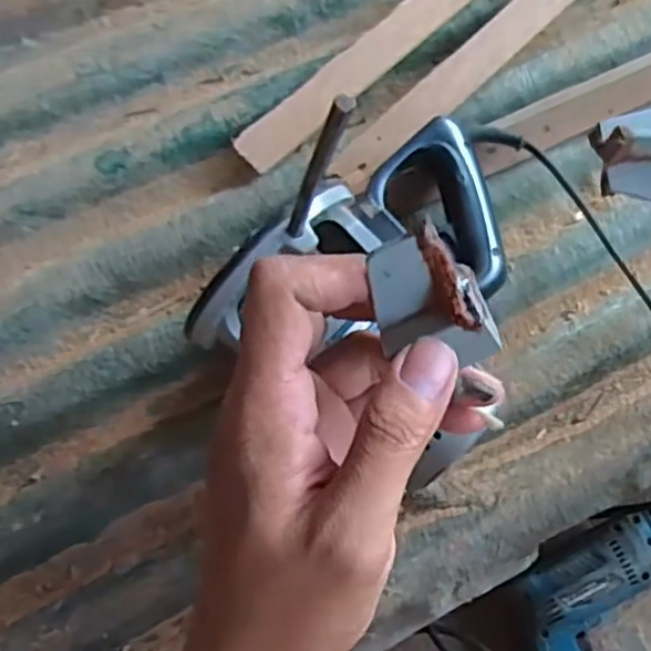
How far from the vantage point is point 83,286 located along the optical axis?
25.27 inches

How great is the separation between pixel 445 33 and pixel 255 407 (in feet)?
1.861

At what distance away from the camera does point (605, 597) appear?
25.69 inches

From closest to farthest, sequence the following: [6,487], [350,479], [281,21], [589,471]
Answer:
[350,479] → [589,471] → [6,487] → [281,21]

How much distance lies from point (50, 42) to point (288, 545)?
63.5 cm

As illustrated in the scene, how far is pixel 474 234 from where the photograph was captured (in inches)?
22.58

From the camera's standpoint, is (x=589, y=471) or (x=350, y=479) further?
(x=589, y=471)

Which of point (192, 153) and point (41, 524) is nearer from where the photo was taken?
point (41, 524)

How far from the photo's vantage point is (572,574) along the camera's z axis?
0.662 m

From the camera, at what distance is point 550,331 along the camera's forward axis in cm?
61.6

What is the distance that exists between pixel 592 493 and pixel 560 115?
0.334 m

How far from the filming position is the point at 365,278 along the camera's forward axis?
0.231 m

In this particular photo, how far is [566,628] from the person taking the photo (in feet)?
2.174

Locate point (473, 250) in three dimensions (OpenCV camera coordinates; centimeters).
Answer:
(12.1, -5.9, 57.2)

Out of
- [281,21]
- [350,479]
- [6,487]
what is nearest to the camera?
[350,479]

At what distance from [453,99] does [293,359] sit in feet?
1.612

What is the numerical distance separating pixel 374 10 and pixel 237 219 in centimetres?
25.6

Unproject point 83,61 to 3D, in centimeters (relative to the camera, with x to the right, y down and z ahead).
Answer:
(-20.1, -22.6, 68.2)

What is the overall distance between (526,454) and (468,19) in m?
0.413

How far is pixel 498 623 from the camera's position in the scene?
67.4 cm

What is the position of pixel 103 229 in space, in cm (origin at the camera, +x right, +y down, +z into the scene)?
(-18.6, -8.1, 67.7)

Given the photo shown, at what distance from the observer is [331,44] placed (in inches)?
27.23
